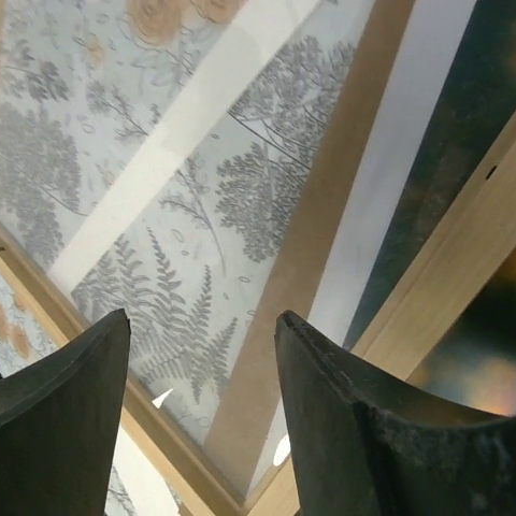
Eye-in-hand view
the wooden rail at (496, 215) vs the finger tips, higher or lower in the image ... Higher.
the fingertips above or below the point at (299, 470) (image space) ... Above.
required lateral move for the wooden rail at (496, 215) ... Right.
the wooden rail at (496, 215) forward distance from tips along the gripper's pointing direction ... 1.7 cm.
